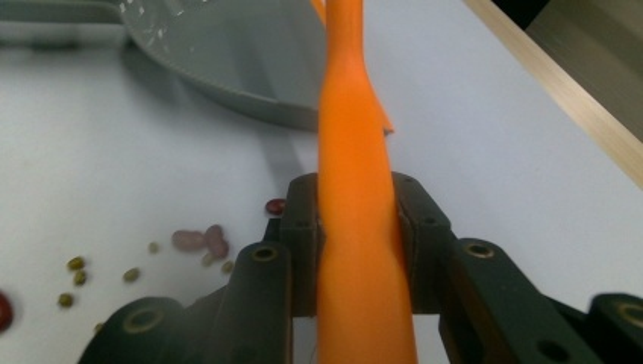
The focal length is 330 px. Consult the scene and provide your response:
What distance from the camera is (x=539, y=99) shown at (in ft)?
0.906

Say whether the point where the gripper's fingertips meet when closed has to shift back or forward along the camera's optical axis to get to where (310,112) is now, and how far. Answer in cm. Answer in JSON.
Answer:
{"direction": "forward", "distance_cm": 6.4}

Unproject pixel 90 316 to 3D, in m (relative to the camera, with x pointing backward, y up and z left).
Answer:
(-0.121, -0.050, 0.085)

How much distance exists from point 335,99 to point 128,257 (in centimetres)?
10.7

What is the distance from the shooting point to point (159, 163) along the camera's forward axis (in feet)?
0.541

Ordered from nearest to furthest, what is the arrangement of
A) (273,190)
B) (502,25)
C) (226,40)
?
(273,190), (226,40), (502,25)

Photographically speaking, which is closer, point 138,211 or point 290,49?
point 138,211

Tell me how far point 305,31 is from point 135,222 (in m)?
0.185

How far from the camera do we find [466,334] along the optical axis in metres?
0.062

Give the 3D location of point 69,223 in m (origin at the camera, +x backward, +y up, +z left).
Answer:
(-0.138, -0.018, 0.107)

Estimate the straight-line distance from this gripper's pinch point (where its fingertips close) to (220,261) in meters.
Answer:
0.066

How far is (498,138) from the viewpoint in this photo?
233 millimetres

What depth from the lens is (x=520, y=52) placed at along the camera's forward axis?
35.8 centimetres

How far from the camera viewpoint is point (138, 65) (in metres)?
0.202

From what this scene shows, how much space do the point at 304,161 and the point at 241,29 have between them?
12.6 cm

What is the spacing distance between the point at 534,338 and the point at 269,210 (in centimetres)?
12.8

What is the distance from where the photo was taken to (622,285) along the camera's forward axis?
17.9cm

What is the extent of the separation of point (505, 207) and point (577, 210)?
2.07 inches

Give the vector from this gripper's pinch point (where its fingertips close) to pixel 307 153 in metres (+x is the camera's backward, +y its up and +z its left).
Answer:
(-0.076, 0.022, 0.017)

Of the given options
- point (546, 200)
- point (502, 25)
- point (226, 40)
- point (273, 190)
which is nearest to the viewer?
point (273, 190)

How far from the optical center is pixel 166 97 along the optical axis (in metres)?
0.191

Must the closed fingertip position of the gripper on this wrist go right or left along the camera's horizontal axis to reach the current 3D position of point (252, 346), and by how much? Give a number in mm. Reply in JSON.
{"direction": "left", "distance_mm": 19}

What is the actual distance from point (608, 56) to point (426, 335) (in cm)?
135.6

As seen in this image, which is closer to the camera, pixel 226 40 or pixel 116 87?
pixel 116 87

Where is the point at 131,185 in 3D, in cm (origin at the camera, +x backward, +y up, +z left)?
(-15.4, -0.2, 8.9)

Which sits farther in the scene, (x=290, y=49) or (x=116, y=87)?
(x=290, y=49)

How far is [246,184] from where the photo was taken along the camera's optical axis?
0.168m
